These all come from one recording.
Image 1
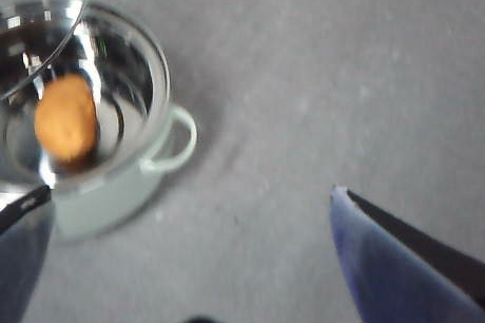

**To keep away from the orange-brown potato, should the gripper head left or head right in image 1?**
right

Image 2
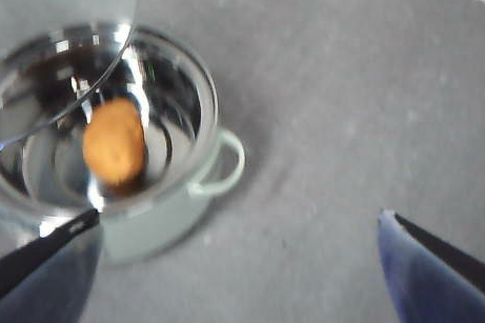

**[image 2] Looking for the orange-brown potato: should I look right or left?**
left

